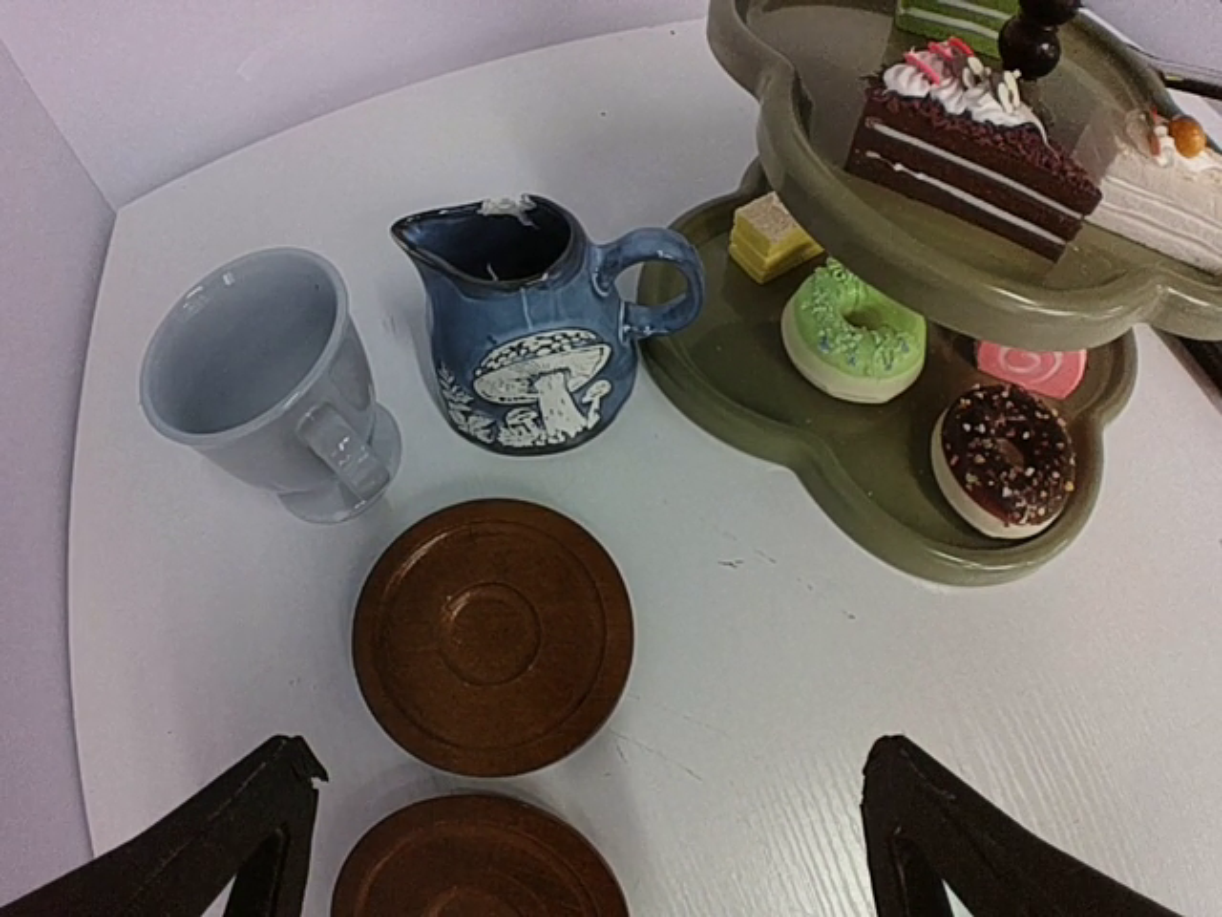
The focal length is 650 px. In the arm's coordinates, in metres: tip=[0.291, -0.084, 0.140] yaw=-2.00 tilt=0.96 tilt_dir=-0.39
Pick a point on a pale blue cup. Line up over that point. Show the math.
Pale blue cup: at (256, 381)
Where the gripper would land: (612, 784)
Error right in the image ~ -0.144 m
Error up in the image ~ 0.143 m
Image right, in the arm's axes = (cos(yaw), sin(yaw)) = (cos(-2.00), sin(-2.00)) = (-0.416, -0.909)
Image up, in the arm's axes = (-sin(yaw), cos(yaw)) = (0.909, -0.416)
Move = error right * image right + error up * image up = -0.144 * (-0.416, -0.909) + 0.143 * (0.909, -0.416) = (0.190, 0.071) m
Goal = tip + move = (0.291, -0.084) + (0.190, 0.071) = (0.481, -0.013) m
Distance to move = sqrt(0.190**2 + 0.071**2) = 0.203 m
Lined up to begin with (within 0.02 m)? 0.203 >= 0.02, so no
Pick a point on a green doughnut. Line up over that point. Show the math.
Green doughnut: at (854, 342)
Where the gripper would land: (612, 784)
Error right in the image ~ 0.104 m
Error up in the image ~ 0.165 m
Image right, in the arm's axes = (cos(yaw), sin(yaw)) = (cos(-2.00), sin(-2.00)) = (-0.416, -0.909)
Image up, in the arm's axes = (-sin(yaw), cos(yaw)) = (0.909, -0.416)
Move = error right * image right + error up * image up = 0.104 * (-0.416, -0.909) + 0.165 * (0.909, -0.416) = (0.107, -0.163) m
Goal = tip + move = (0.291, -0.084) + (0.107, -0.163) = (0.398, -0.247) m
Distance to move = sqrt(0.107**2 + (-0.163)**2) = 0.195 m
Lined up to begin with (within 0.02 m)? 0.195 >= 0.02, so no
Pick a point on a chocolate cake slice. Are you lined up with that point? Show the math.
Chocolate cake slice: at (948, 134)
Where the gripper would land: (612, 784)
Error right in the image ~ 0.095 m
Error up in the image ~ 0.144 m
Image right, in the arm's axes = (cos(yaw), sin(yaw)) = (cos(-2.00), sin(-2.00)) = (-0.416, -0.909)
Image up, in the arm's axes = (-sin(yaw), cos(yaw)) = (0.909, -0.416)
Move = error right * image right + error up * image up = 0.095 * (-0.416, -0.909) + 0.144 * (0.909, -0.416) = (0.091, -0.146) m
Goal = tip + move = (0.291, -0.084) + (0.091, -0.146) = (0.382, -0.230) m
Distance to move = sqrt(0.091**2 + (-0.146)**2) = 0.172 m
Lined up (within 0.02 m)? 0.172 >= 0.02, so no
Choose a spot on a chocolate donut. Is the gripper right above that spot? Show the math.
Chocolate donut: at (1003, 447)
Where the gripper would land: (612, 784)
Error right in the image ~ 0.164 m
Error up in the image ~ 0.116 m
Image right, in the arm's axes = (cos(yaw), sin(yaw)) = (cos(-2.00), sin(-2.00)) = (-0.416, -0.909)
Image up, in the arm's axes = (-sin(yaw), cos(yaw)) = (0.909, -0.416)
Move = error right * image right + error up * image up = 0.164 * (-0.416, -0.909) + 0.116 * (0.909, -0.416) = (0.037, -0.197) m
Goal = tip + move = (0.291, -0.084) + (0.037, -0.197) = (0.328, -0.281) m
Distance to move = sqrt(0.037**2 + (-0.197)**2) = 0.200 m
Lined up (within 0.02 m)? 0.200 >= 0.02, so no
